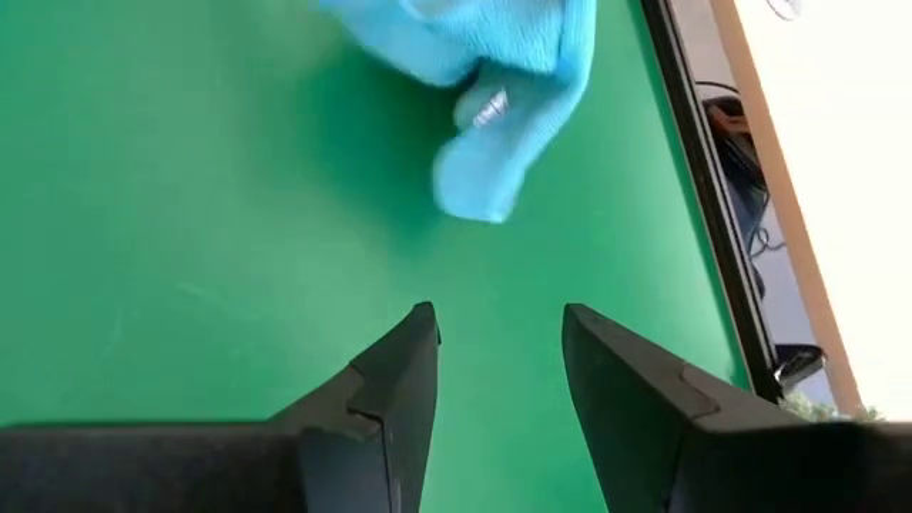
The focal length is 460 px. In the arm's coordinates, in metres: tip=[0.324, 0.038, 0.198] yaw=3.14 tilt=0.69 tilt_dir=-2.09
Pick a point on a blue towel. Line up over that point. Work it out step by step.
Blue towel: pixel (520, 42)
Where the gripper would land: (349, 351)
Offset right in the picture ≈ 0.060 m
Offset up in the picture ≈ 0.157 m
Picture right, in the arm's axes = (cos(yaw), sin(yaw)) = (cos(3.14), sin(3.14)) = (-1.000, 0.002)
Picture up, in the arm's axes = (-sin(yaw), cos(yaw)) = (-0.002, -1.000)
Move = offset right * picture right + offset up * picture up = 0.060 * (-1.000, 0.002) + 0.157 * (-0.002, -1.000) = (-0.060, -0.157) m
Target = tip + move = (0.324, 0.038) + (-0.060, -0.157) = (0.264, -0.119) m
Distance to move = sqrt((-0.060)^2 + (-0.157)^2) = 0.168 m
Lined up before the move (within 0.02 m)? 0.168 >= 0.02, so no
